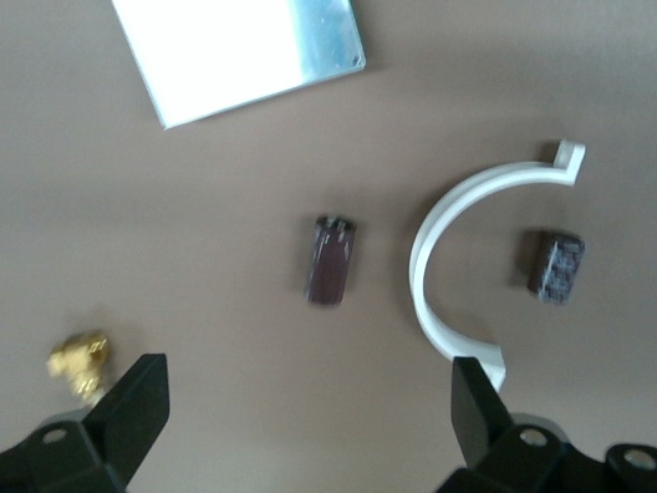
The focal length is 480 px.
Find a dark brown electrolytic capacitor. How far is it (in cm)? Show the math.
Location: (334, 234)
Opposite edges: (323, 303), (337, 216)
Apparent span = sqrt((337 - 323)^2 + (303 - 216)^2) = 88 px
Actual span: about 6.4 cm
Distance from the camera = focal length * actual span / apparent span = 480 * 6.4 / 88 = 34.9 cm
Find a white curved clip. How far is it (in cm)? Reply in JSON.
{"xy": [561, 172], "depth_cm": 31.9}
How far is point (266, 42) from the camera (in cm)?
28.1
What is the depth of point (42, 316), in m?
0.388
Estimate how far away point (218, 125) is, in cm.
33.8
